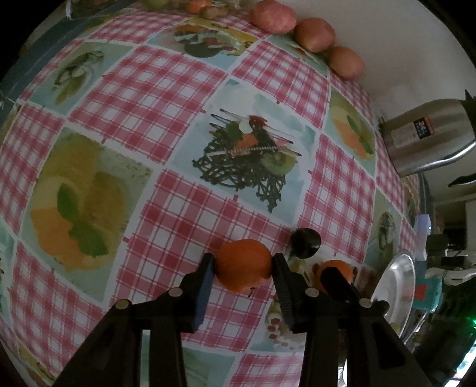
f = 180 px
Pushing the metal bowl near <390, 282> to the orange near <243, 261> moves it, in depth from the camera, closer
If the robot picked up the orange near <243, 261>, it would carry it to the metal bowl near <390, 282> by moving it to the right in the frame.
